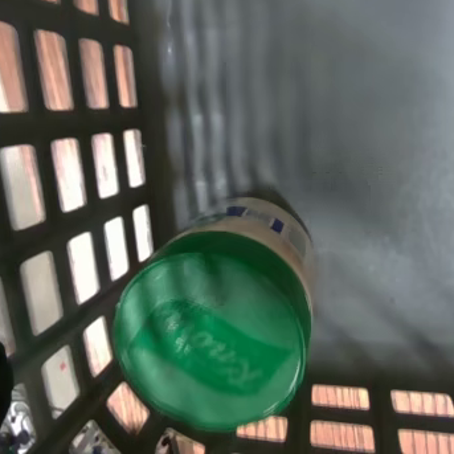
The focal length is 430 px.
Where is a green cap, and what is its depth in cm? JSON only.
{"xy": [213, 319], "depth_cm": 13.9}
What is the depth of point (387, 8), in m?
0.179
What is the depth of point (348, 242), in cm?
20.8
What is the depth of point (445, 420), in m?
0.183
